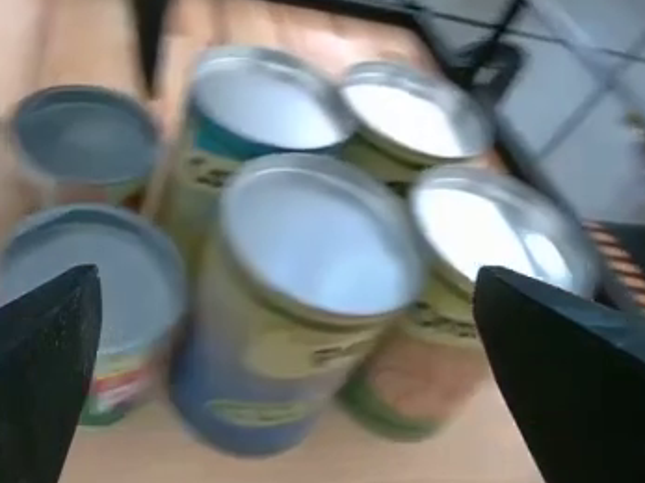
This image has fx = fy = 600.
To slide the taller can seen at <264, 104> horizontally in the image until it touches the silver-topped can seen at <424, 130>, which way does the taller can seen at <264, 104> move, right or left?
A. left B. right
B.
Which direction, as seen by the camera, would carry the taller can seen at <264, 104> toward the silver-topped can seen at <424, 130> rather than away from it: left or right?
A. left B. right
B.
